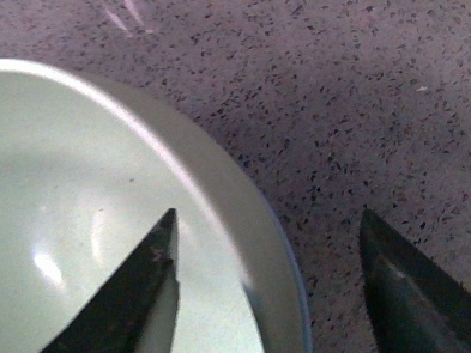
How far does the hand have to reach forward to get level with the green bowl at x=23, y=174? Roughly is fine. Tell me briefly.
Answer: Around 55 mm to go.
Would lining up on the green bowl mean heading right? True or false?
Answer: False.
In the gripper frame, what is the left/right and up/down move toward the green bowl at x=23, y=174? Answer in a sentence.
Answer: The gripper should go 76 mm left and 30 mm down.
